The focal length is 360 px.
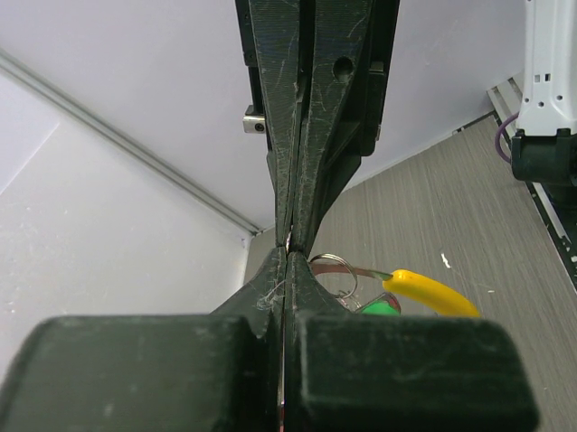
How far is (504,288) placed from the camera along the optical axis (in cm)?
50.5

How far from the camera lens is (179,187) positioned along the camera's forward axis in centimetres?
97.5

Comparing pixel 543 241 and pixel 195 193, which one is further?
pixel 195 193

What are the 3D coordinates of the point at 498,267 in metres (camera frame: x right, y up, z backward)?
(0.315, -0.078, -0.525)

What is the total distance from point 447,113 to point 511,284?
16.15 inches

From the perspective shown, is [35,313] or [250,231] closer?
[35,313]

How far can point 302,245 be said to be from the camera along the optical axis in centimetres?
14.4

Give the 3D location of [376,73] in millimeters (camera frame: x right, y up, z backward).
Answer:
(41, 66, -165)

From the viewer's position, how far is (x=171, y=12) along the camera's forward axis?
0.650 meters

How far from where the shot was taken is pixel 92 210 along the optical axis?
0.772 meters

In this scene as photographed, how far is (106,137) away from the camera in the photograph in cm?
86.1

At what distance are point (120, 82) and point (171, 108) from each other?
116 mm

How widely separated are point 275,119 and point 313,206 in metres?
0.039

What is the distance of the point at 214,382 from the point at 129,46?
0.823 meters

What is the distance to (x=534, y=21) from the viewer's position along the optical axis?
384mm

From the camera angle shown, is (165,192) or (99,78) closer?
(99,78)

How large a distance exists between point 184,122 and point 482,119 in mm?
650

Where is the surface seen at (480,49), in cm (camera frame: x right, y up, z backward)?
(35.8, 31.1, -65.3)

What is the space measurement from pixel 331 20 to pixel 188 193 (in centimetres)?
90.5

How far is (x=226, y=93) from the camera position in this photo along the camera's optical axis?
76.7 centimetres

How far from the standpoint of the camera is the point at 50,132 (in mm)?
765

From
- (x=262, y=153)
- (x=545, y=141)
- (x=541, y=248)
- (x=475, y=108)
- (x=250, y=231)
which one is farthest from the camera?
(x=250, y=231)

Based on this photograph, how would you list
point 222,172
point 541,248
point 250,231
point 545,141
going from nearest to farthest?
1. point 545,141
2. point 541,248
3. point 222,172
4. point 250,231
